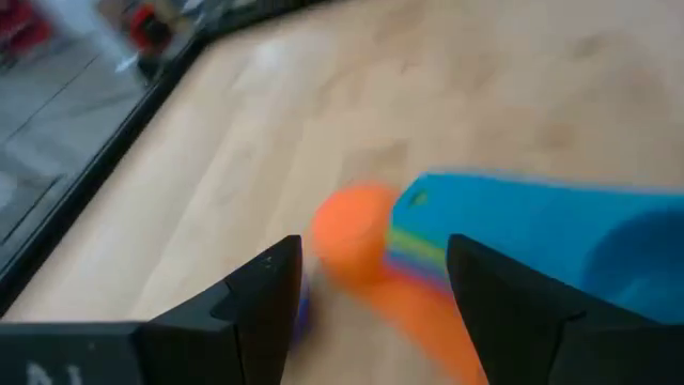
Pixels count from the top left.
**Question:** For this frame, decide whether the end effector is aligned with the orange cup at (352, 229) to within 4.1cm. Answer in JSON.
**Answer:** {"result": true}

